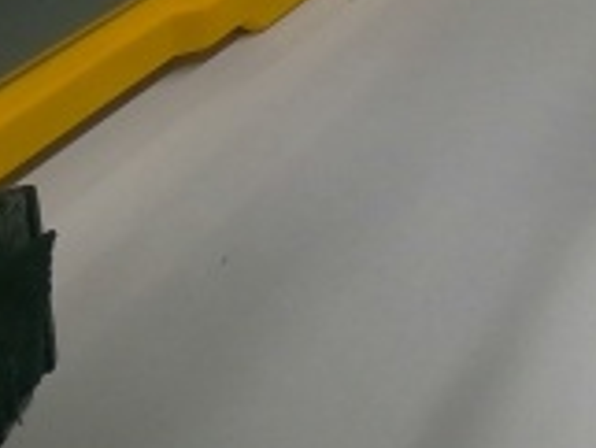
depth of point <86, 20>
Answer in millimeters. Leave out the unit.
202
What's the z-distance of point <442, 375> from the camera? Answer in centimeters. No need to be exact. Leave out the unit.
18
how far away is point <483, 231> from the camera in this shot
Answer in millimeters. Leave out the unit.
203
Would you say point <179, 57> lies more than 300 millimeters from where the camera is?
No
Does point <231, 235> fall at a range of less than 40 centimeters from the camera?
Yes
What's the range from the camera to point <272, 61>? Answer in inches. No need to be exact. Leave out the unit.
10
